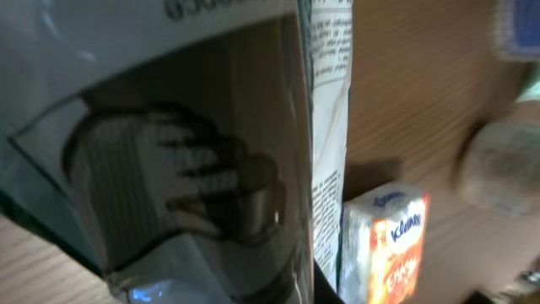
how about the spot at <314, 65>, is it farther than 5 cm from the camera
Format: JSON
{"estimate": true}

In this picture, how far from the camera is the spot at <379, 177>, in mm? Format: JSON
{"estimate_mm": 171}

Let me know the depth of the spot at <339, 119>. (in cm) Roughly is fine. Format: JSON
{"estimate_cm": 12}

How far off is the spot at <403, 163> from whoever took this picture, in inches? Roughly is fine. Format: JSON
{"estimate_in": 7}

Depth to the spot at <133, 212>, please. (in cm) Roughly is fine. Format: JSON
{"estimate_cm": 6}

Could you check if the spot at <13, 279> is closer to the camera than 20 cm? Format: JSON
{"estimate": true}

